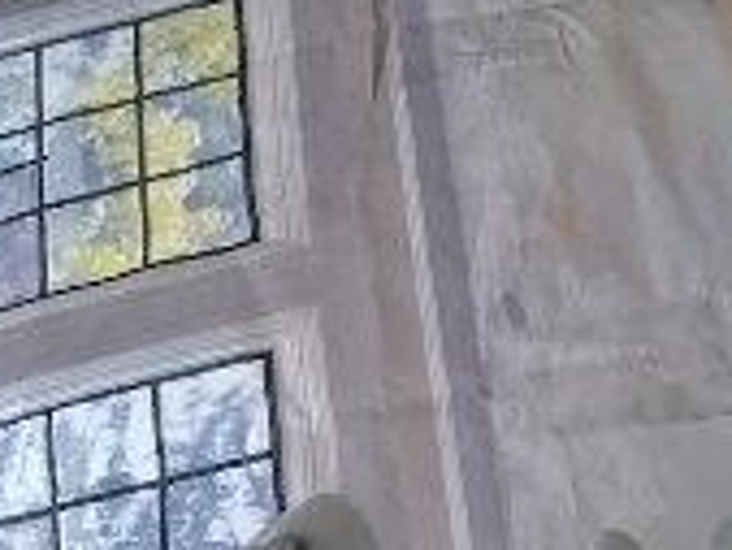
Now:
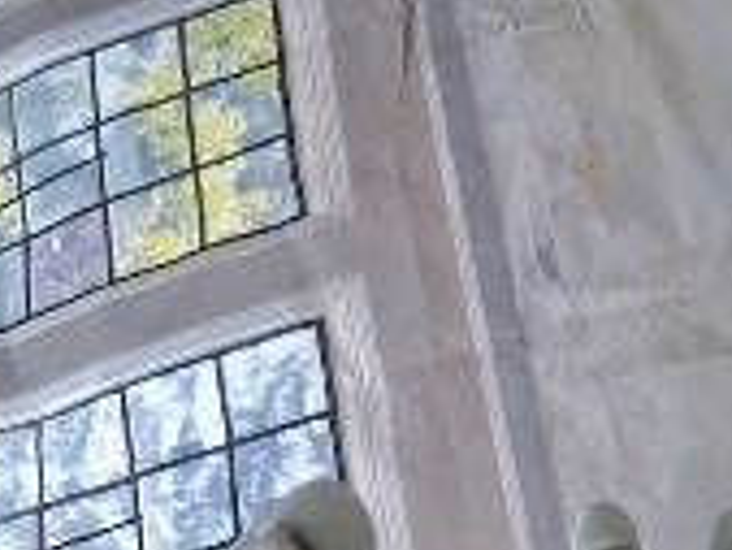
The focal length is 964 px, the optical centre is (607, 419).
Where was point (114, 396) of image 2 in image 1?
[39, 418]
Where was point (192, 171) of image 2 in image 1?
[140, 183]
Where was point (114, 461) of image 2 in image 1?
[35, 489]
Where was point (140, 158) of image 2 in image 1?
[84, 164]
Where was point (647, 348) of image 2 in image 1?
[614, 406]
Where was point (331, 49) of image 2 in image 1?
[296, 66]
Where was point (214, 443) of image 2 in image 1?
[145, 478]
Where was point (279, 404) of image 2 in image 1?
[219, 441]
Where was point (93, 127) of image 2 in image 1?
[35, 128]
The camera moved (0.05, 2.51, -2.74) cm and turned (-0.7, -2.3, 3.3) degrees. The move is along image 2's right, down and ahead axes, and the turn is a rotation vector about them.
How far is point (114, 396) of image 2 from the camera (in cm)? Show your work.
Match in image 1: (39, 418)
Lens distortion: small
Corrected for the turn = (39, 418) rotated by (0.7, 2.3, -3.3) degrees = (91, 437)
Disparity in y = 437 − 396 = 41 px
Pixels from centre = 437 − 419 = 18 px
Depth = (focal length × move down − pixels from centre × move ahead) / disparity = (964 × 2.51 − 18 × (-2.74)) / 41 = (2419.64 − (-49.32)) / 41 = 2468.96 / 41 = 60.2 cm
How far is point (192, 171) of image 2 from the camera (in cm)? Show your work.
Match in image 1: (140, 183)
Lens distortion: small, but non-square pixels can throw off triangulation
Depth by eye ≈ 62.4 cm
